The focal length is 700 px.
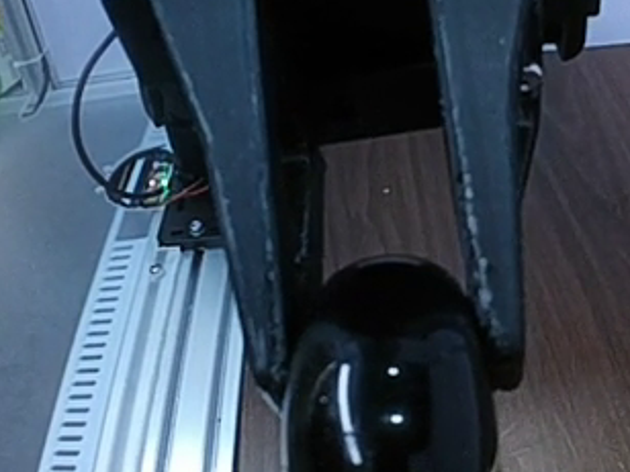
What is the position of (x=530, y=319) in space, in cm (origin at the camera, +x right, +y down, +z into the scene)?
(13.8, 5.6, 43.1)

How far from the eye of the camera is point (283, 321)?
0.086m

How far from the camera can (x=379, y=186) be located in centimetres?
55.8

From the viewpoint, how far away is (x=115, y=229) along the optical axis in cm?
57.1

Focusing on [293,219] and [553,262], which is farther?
[553,262]

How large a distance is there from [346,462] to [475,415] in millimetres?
15

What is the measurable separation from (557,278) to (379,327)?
0.406 metres

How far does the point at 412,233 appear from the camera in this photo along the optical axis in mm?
511

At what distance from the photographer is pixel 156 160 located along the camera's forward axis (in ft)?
2.088

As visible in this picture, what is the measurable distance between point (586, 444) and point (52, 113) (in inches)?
25.32

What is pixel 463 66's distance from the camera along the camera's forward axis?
3.38 inches

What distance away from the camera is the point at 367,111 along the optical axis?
145mm

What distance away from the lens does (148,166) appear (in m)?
0.633

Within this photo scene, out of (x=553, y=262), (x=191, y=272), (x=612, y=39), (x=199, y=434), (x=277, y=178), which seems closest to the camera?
(x=277, y=178)

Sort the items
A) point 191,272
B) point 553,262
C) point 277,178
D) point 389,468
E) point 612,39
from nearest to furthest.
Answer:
1. point 389,468
2. point 277,178
3. point 553,262
4. point 191,272
5. point 612,39

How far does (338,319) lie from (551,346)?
36.5 centimetres

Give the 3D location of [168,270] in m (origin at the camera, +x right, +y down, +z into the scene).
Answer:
(-0.111, 0.027, 0.520)

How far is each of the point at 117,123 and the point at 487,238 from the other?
2.200 feet

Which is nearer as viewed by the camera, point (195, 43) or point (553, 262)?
point (195, 43)

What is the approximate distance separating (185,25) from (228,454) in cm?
34.0

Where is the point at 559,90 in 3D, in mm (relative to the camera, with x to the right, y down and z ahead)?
(233, -137, 623)

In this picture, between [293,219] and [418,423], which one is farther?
[293,219]

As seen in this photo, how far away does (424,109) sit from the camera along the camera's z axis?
14.5 cm
